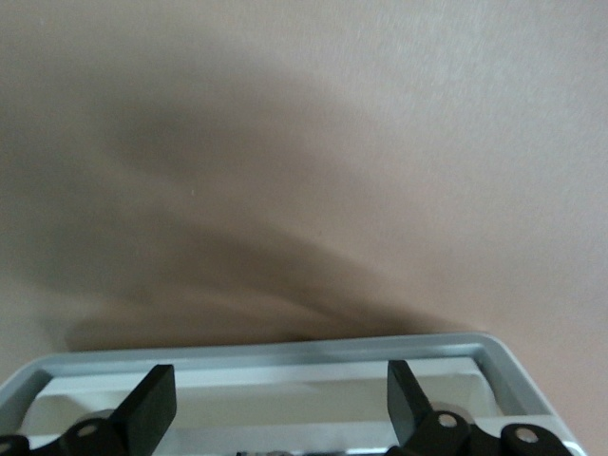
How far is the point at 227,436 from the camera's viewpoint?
141 millimetres

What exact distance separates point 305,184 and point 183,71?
0.07 metres

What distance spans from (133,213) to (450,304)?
182 millimetres

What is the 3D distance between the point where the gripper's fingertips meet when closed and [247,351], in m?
0.06

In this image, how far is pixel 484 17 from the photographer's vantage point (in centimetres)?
15.2

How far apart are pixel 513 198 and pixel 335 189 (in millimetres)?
89

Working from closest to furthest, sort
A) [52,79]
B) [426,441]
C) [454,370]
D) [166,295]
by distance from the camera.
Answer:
[426,441]
[52,79]
[454,370]
[166,295]

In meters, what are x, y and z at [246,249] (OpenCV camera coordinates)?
(-0.033, 0.009, 0.199)

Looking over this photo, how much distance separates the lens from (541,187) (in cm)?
18.1

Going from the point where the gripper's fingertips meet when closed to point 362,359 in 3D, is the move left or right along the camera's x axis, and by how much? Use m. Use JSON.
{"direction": "right", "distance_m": 0.041}

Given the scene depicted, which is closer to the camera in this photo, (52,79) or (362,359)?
(52,79)

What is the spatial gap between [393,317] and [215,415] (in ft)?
0.38

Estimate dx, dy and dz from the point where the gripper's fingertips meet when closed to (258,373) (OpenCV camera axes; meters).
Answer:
(-0.016, 0.016, 0.040)

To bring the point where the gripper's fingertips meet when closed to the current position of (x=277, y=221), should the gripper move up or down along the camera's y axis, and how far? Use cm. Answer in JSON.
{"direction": "up", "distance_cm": 6.8}

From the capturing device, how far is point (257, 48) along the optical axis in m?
0.16

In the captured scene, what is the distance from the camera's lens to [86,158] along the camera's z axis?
0.594ft

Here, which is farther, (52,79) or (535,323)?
(535,323)

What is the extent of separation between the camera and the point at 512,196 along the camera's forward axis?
0.18 m

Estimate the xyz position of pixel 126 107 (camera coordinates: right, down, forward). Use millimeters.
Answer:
(-84, -58, 171)

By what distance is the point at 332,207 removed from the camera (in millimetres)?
188

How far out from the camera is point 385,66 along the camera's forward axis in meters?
0.16

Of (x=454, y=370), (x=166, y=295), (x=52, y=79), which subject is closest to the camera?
(x=52, y=79)

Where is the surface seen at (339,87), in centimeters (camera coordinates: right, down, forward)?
(1.5, -6.5, 16.5)

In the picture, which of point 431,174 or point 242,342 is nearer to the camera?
point 431,174

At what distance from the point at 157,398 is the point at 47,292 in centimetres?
13.0

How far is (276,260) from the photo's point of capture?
202 millimetres
